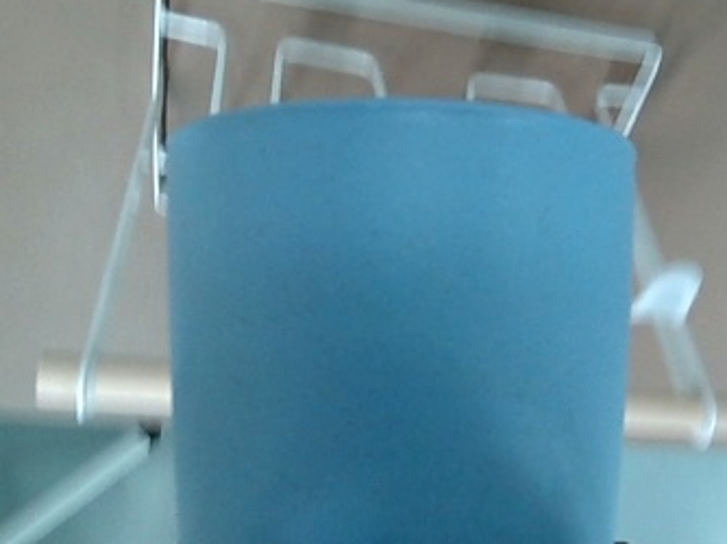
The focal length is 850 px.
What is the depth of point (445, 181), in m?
0.092
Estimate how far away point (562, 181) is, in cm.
9.9
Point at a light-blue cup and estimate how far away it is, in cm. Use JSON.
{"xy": [401, 273], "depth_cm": 9.2}
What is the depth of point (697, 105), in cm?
43.8
